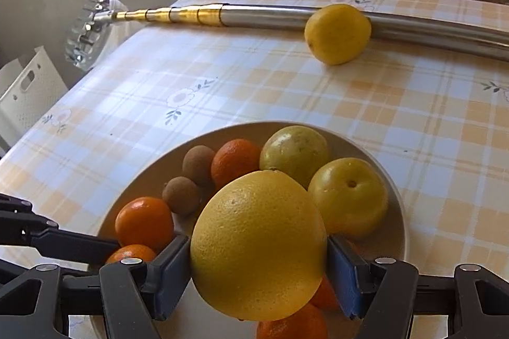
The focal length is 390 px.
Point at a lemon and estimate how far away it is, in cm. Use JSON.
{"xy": [257, 247], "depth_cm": 11.4}
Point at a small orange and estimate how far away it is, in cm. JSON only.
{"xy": [303, 329], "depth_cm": 16.5}
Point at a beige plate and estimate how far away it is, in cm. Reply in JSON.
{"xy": [194, 325], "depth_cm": 21.0}
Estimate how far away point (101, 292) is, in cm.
7.9
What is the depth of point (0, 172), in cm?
39.1
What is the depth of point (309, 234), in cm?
12.0
